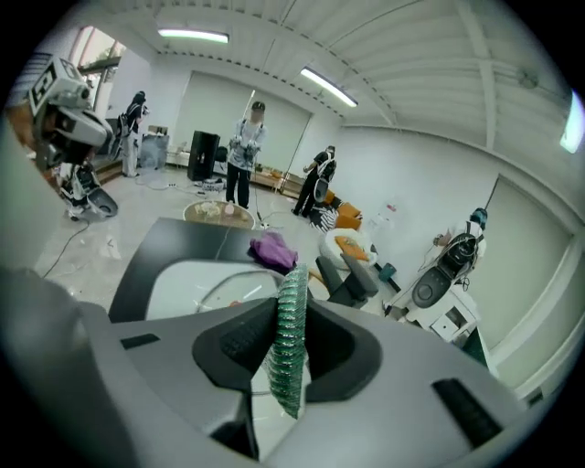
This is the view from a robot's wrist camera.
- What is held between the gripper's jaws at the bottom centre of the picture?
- a shiny green ridged object
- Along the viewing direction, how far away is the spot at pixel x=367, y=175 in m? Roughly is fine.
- The depth is 2.8 meters.
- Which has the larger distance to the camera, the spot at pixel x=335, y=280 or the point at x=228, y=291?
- The more distant is the point at x=228, y=291.
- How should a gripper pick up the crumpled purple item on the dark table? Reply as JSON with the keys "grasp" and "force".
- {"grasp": "pinch a raised fold from above", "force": "gentle"}
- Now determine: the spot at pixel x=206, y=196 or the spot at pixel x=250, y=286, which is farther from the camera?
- The farther one is the spot at pixel x=206, y=196.
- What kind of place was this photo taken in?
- a white-walled indoor workroom
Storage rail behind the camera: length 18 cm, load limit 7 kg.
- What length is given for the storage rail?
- The storage rail's length is given as 18 cm.
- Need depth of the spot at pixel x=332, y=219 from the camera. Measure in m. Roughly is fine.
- That's 2.7 meters.
